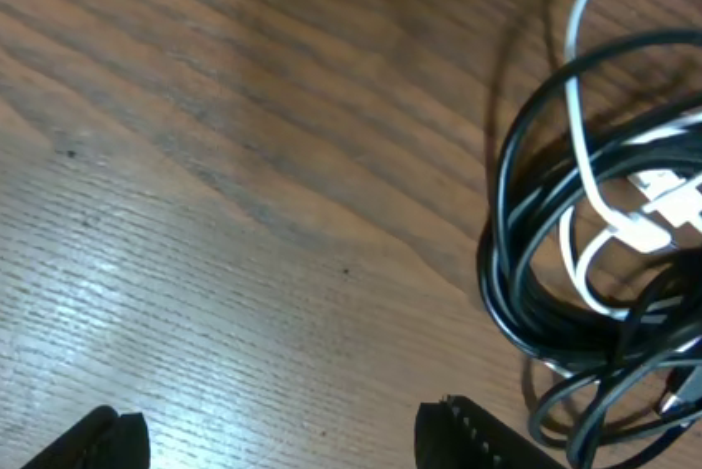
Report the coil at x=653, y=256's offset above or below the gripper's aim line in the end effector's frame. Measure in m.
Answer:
0.024m down
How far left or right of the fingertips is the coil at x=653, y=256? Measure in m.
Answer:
0.147m to the right
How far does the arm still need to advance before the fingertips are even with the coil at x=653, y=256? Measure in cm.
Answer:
11.3cm
